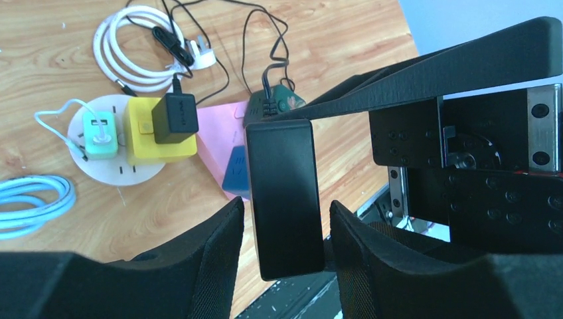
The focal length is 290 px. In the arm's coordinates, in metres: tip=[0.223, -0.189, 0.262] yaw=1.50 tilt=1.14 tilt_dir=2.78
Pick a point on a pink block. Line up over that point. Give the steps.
Pink block: at (220, 135)
Going straight down, the gripper lands at: (178, 205)
Error right in the image ≈ 0.033 m
Error up in the image ≈ 0.087 m
Image right, in the arm's axes = (cos(yaw), sin(yaw)) = (cos(1.50), sin(1.50)) = (0.071, 0.997)
Image up, in the arm's axes = (-sin(yaw), cos(yaw)) = (-0.997, 0.071)
Move = error right × image right + error up × image up = 0.033 × (0.071, 0.997) + 0.087 × (-0.997, 0.071) = (-0.084, 0.039) m
Goal = tip + move = (0.223, -0.189) + (-0.084, 0.039) = (0.139, -0.150) m
Length of the move = √((-0.084)² + 0.039²) = 0.093 m
Already lined up (within 0.02 m)? 0.093 ≥ 0.02, so no
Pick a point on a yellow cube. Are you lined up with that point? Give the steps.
Yellow cube: at (147, 152)
Going straight down, the gripper lands at: (178, 205)
Error right in the image ≈ -0.051 m
Error up in the image ≈ 0.046 m
Image right, in the arm's axes = (cos(yaw), sin(yaw)) = (cos(1.50), sin(1.50)) = (0.071, 0.997)
Image up, in the arm's axes = (-sin(yaw), cos(yaw)) = (-0.997, 0.071)
Move = error right × image right + error up × image up = -0.051 × (0.071, 0.997) + 0.046 × (-0.997, 0.071) = (-0.049, -0.048) m
Goal = tip + move = (0.223, -0.189) + (-0.049, -0.048) = (0.174, -0.237) m
Length of the move = √((-0.049)² + (-0.048)²) = 0.069 m
Lined up (within 0.02 m)? 0.069 ≥ 0.02, so no
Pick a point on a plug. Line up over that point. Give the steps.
Plug: at (174, 111)
Going straight down, the gripper lands at: (178, 205)
Error right in the image ≈ -0.038 m
Error up in the image ≈ 0.074 m
Image right, in the arm's axes = (cos(yaw), sin(yaw)) = (cos(1.50), sin(1.50)) = (0.071, 0.997)
Image up, in the arm's axes = (-sin(yaw), cos(yaw)) = (-0.997, 0.071)
Move = error right × image right + error up × image up = -0.038 × (0.071, 0.997) + 0.074 × (-0.997, 0.071) = (-0.076, -0.033) m
Goal = tip + move = (0.223, -0.189) + (-0.076, -0.033) = (0.147, -0.222) m
Length of the move = √((-0.076)² + (-0.033)²) = 0.083 m
Already lined up (within 0.02 m)? 0.083 ≥ 0.02, so no
